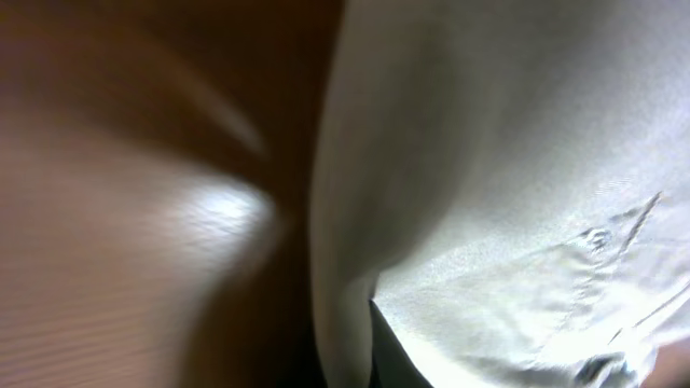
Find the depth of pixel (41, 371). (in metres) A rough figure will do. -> Pixel (41, 371) sits about 0.11 m away.
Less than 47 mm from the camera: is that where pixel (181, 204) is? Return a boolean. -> false
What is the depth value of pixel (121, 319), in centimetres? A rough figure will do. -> 11 cm.
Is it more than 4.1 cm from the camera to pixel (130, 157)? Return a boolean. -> true
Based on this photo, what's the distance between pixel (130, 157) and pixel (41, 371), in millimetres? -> About 81 mm.
